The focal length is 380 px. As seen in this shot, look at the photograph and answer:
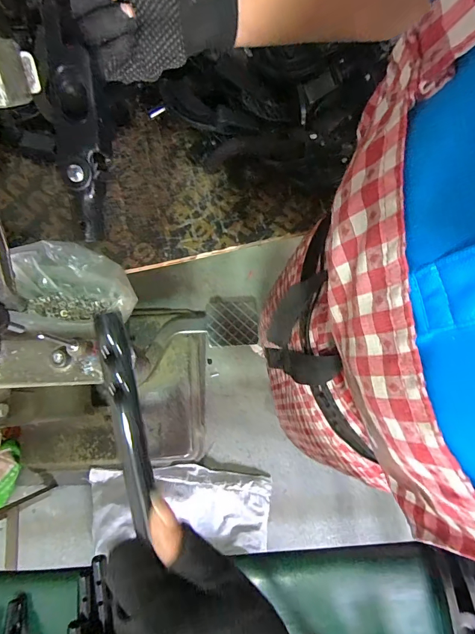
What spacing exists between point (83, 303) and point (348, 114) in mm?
441

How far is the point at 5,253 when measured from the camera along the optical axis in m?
0.18

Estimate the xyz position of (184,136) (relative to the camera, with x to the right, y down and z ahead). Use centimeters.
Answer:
(-7.9, -26.8, 56.9)

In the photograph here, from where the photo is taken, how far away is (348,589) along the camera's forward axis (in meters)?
0.41

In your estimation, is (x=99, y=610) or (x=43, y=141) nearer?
(x=99, y=610)

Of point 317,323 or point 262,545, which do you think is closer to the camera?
point 317,323

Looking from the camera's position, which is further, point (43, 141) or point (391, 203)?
point (43, 141)

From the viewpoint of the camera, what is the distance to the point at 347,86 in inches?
20.61

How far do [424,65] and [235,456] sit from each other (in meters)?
1.15

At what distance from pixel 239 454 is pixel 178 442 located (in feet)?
0.65

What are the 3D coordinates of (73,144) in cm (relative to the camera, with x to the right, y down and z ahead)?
(-24.2, -25.3, 56.2)

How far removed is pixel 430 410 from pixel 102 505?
45.18 inches

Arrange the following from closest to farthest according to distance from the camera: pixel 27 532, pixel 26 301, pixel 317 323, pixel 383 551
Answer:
1. pixel 317 323
2. pixel 383 551
3. pixel 26 301
4. pixel 27 532

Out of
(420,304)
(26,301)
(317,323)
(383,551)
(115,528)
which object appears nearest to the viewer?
(420,304)

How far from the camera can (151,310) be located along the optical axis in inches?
49.21

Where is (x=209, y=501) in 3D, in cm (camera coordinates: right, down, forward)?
(-8.0, 53.0, 109.4)

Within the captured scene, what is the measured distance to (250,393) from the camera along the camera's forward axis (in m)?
1.22

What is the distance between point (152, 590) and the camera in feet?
0.62

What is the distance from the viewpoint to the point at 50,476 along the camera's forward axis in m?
1.16

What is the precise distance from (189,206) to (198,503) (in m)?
0.87

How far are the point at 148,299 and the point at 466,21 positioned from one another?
3.845 feet

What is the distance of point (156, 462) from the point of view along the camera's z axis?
3.626 ft

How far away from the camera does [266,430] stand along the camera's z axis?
3.925 feet
